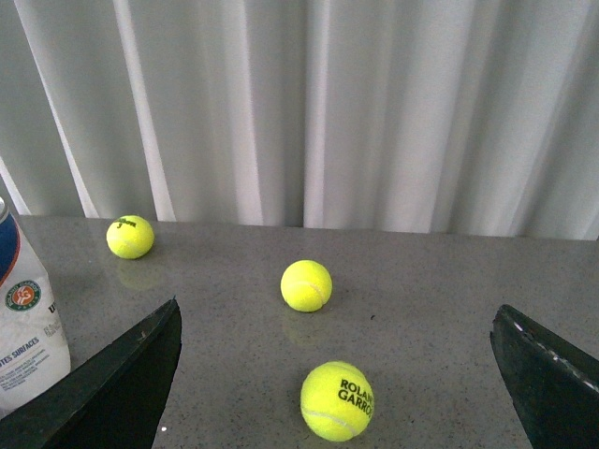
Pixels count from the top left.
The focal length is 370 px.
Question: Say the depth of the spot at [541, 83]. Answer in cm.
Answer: The spot at [541, 83] sits about 54 cm away.

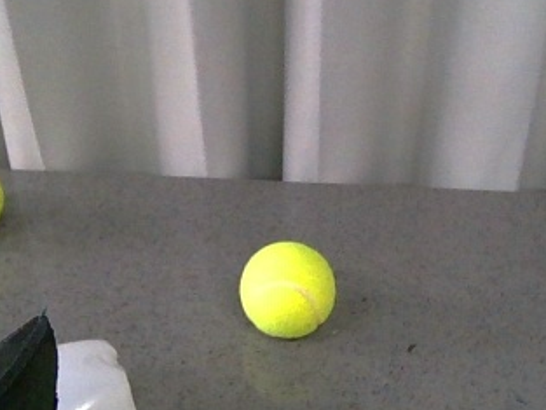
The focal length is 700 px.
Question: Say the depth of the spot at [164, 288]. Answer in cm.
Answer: The spot at [164, 288] sits about 55 cm away.

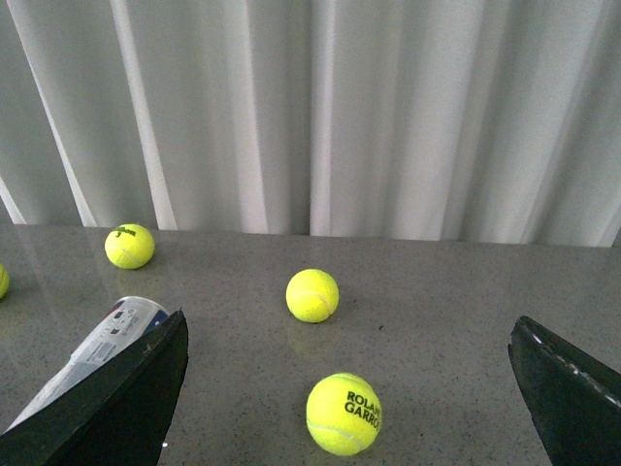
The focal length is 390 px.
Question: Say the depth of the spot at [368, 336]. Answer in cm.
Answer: The spot at [368, 336] sits about 48 cm away.

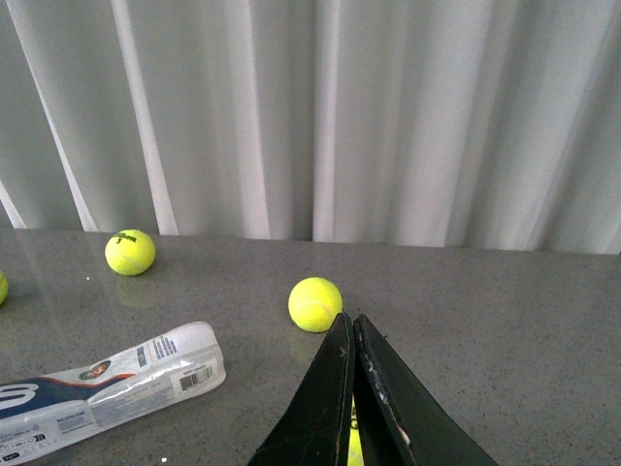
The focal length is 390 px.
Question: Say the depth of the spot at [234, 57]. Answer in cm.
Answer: The spot at [234, 57] sits about 53 cm away.

